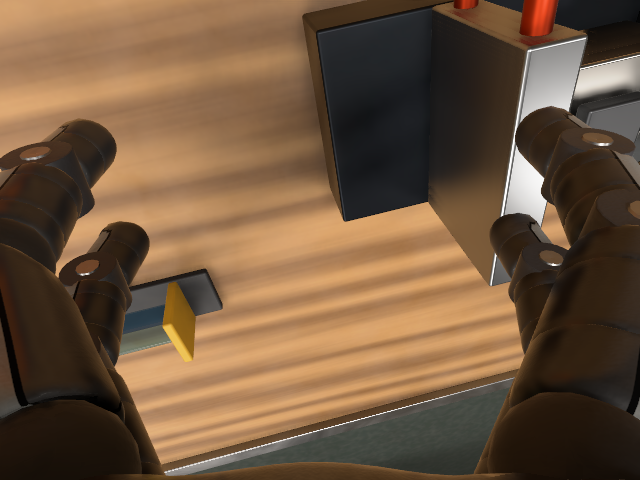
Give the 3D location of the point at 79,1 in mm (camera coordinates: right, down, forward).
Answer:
(-135, -134, 231)

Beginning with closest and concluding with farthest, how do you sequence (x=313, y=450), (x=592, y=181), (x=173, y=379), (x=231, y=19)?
(x=592, y=181) → (x=231, y=19) → (x=173, y=379) → (x=313, y=450)

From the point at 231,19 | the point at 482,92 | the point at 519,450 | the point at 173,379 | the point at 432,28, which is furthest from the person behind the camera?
the point at 173,379

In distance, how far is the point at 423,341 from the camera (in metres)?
0.498

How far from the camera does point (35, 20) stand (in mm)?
232

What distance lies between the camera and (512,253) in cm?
13.0

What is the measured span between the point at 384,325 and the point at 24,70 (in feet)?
1.268

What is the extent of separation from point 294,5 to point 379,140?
97 millimetres

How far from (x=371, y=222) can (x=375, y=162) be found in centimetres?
10.3

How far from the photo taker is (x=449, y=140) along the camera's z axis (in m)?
0.238

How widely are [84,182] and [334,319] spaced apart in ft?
1.174

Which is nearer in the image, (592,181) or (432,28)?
(592,181)

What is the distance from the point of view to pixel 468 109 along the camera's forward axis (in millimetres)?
207

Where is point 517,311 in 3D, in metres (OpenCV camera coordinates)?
(0.056, 0.020, 0.116)

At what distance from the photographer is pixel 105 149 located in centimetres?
11.8

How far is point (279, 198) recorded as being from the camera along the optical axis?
335 mm

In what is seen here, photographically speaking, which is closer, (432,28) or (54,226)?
(54,226)

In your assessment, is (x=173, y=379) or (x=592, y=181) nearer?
(x=592, y=181)

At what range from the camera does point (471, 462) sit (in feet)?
9.974

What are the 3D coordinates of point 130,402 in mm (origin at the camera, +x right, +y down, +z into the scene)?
(-43, 37, 93)

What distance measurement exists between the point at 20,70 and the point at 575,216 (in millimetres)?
298

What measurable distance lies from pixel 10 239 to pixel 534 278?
0.406ft

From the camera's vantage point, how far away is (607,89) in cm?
21.5
